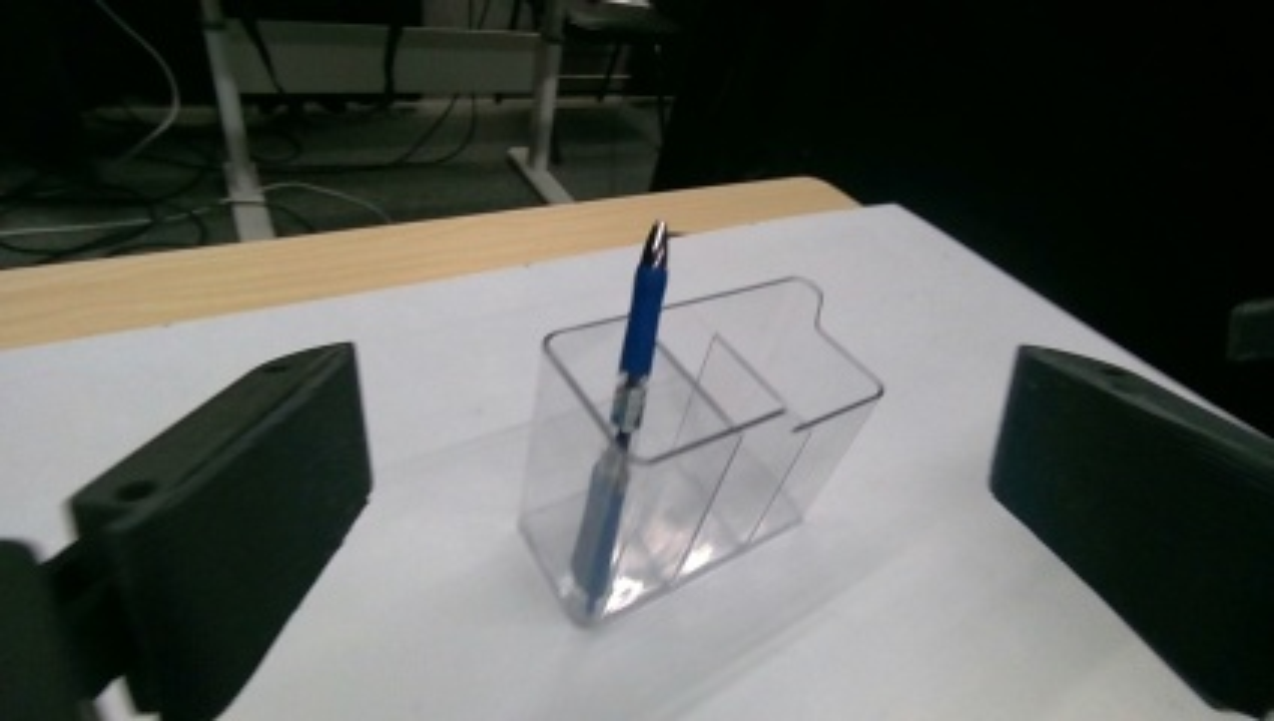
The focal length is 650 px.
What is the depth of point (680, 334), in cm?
25.7
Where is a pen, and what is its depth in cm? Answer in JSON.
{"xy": [608, 485], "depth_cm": 19.6}
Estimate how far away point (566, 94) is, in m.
2.33
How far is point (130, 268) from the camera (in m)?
0.37
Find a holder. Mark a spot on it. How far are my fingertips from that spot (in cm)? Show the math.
Where the fingertips would meet: pixel (693, 403), depth ≈ 11.4 cm
Holder: pixel (749, 383), depth ≈ 26.0 cm
Forward = object depth − fingertip depth = 26.0 − 11.4 = 14.6 cm
Right of the fingertips ≈ 3.5 cm
Down from the fingertips ≈ 0.1 cm
Distance = √(forward² + right² + down²) = √(14.6² + 3.5² + 0.1²) = 15.0 cm
